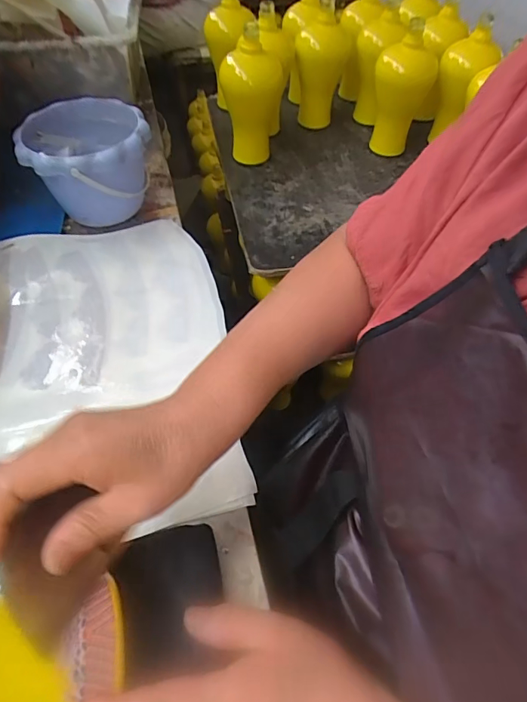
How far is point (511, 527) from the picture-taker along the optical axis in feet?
0.628

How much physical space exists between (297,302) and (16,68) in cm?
63.3

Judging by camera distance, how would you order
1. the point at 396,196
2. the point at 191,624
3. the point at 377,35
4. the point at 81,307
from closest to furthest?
1. the point at 191,624
2. the point at 396,196
3. the point at 81,307
4. the point at 377,35

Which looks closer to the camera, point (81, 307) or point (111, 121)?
point (81, 307)

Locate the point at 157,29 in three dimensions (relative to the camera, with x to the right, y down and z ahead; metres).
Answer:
(-0.433, -1.314, 1.803)

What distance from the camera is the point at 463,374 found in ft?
0.695

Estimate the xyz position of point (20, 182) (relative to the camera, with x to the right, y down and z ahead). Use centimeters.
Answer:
(-32.5, -22.6, 59.1)

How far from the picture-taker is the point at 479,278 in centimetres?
21.9

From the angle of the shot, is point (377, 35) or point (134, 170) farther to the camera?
point (377, 35)

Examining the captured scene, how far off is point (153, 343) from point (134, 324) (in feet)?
0.126

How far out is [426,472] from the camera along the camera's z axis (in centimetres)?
22.6

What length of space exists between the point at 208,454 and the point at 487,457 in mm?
152

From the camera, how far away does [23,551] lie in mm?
226

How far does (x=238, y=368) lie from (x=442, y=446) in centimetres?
13.5

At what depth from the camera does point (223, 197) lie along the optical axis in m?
1.180

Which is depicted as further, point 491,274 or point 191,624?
point 191,624

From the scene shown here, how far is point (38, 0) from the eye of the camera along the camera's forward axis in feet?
2.016

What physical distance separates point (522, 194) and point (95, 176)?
45.7 cm

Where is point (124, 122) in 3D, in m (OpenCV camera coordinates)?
(-0.183, -0.300, 0.580)

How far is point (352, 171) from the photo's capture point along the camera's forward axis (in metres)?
0.819

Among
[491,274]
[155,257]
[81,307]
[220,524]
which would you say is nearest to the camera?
[491,274]

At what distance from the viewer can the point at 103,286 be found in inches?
20.88

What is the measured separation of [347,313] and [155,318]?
0.789 ft
